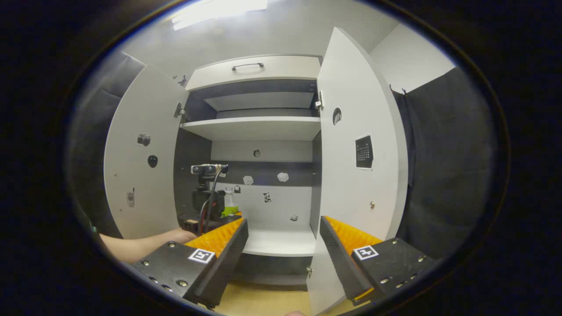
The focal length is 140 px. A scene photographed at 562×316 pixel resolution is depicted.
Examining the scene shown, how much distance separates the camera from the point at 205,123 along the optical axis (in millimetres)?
394

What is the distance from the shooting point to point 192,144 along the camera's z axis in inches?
19.32

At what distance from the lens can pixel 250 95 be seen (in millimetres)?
499

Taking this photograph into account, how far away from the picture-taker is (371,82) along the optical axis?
0.11 meters

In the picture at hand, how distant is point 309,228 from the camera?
578 mm

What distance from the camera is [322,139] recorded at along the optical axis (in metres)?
0.35

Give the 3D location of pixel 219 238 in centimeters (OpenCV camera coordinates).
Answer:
(-5.3, 7.5, 9.4)

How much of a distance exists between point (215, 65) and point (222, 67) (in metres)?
0.06

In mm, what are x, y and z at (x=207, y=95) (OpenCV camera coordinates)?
(-303, -301, 453)

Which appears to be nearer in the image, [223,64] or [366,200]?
[366,200]

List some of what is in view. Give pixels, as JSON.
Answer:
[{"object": "bottle", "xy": [229, 202]}]

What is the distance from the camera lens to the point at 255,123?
40.1 cm

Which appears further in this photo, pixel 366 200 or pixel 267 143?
pixel 267 143

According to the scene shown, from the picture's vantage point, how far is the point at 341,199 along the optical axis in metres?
0.21

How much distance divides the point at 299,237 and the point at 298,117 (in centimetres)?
50.3

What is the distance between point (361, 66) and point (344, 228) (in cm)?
22.0

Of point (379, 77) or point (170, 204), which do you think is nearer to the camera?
point (379, 77)

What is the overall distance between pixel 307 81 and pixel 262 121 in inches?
8.48
